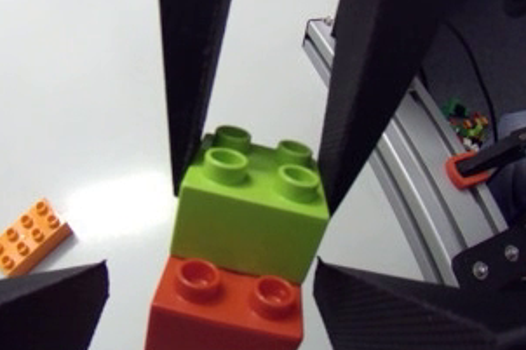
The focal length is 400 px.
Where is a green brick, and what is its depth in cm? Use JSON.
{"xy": [251, 213], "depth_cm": 7.9}
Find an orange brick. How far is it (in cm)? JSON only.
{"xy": [39, 230], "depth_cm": 27.5}
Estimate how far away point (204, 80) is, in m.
0.083
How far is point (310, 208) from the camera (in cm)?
8.0
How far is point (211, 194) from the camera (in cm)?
7.8
